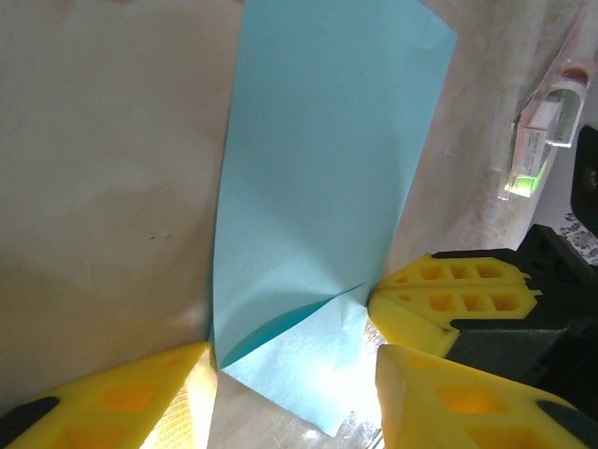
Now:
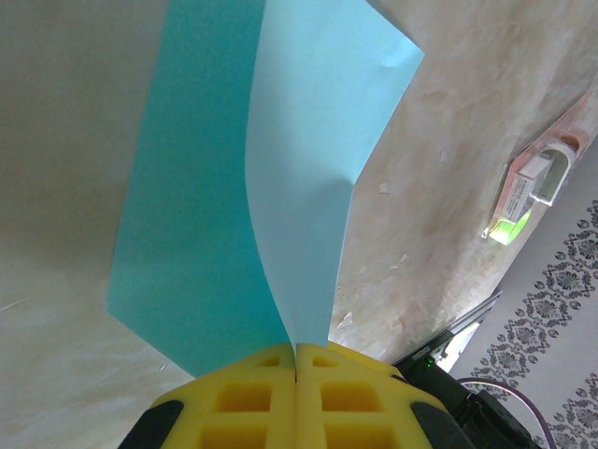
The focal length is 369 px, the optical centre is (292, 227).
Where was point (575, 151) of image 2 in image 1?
[584, 83]
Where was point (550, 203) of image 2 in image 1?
[569, 144]
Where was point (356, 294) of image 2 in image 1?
hidden
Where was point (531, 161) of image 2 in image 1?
[539, 109]
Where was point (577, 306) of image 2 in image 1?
out of view
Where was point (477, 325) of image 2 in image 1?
hidden
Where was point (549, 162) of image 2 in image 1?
[559, 104]
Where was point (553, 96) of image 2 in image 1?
[548, 34]
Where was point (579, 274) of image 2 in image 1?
out of view
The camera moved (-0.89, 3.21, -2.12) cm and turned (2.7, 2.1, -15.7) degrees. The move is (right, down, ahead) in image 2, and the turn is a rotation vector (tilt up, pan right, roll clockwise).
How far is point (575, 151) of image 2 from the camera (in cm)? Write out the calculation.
Match in image 1: (584, 83)
Lens distortion: small
Without the rotation = (584, 83) rotated by (-2.7, -2.1, 15.7) degrees = (584, 185)
Shift in y = 185 - 151 = 34 px
Pixels from centre = 185 - 227 = -42 px
Depth = (focal length · move down - pixels from centre · move ahead) / shift = (369 · 3.21 - (-42) · (-2.12)) / 34 = (1184.49 - 89.04) / 34 = 1095.45 / 34 = 32.2 cm
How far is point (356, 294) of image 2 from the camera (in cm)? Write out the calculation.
Match in image 1: hidden, so can't triangulate
Estimated depth ≈ 22.4 cm
